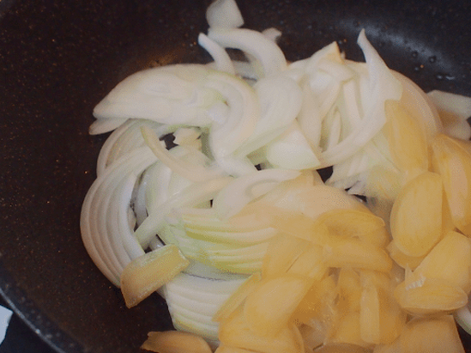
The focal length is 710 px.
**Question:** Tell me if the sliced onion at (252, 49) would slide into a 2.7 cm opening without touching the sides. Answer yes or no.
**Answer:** yes

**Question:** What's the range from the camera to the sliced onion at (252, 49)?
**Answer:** roughly 35.6 cm

